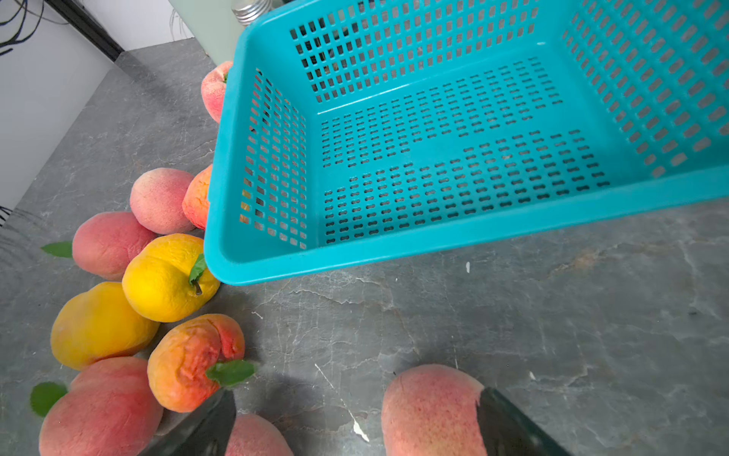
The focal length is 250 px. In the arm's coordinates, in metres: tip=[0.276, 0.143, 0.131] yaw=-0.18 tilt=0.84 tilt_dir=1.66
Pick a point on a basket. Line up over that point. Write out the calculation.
Basket: at (423, 125)
Where the gripper would land: (402, 345)
Offset right in the picture: about 0.033 m
Offset up in the picture: about 0.210 m
Picture right, in the arm's axes = (cos(yaw), sin(yaw)) = (cos(-0.18), sin(-0.18)) = (0.984, -0.179)
Picture up, in the arm's axes = (-sin(yaw), cos(yaw)) = (0.179, 0.984)
Move = offset right * picture right + offset up * picture up = 0.033 * (0.984, -0.179) + 0.210 * (0.179, 0.984) = (0.070, 0.201) m
Goal = tip + move = (0.276, 0.143) + (0.070, 0.201) = (0.346, 0.344) m
Length of the move = sqrt(0.070^2 + 0.201^2) = 0.213 m
Lined up already (within 0.02 m)? 0.213 >= 0.02, so no
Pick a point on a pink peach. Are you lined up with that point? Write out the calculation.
Pink peach: at (110, 239)
Where the gripper would land: (402, 345)
Offset right in the picture: about -0.291 m
Offset up in the picture: about 0.089 m
Picture right, in the arm's axes = (cos(yaw), sin(yaw)) = (cos(-0.18), sin(-0.18)) = (0.984, -0.179)
Picture up, in the arm's axes = (-sin(yaw), cos(yaw)) = (0.179, 0.984)
Move = offset right * picture right + offset up * picture up = -0.291 * (0.984, -0.179) + 0.089 * (0.179, 0.984) = (-0.270, 0.140) m
Goal = tip + move = (0.276, 0.143) + (-0.270, 0.140) = (0.006, 0.283) m
Length of the move = sqrt((-0.270)^2 + 0.140^2) = 0.304 m
Lined up (within 0.02 m)? 0.304 >= 0.02, so no
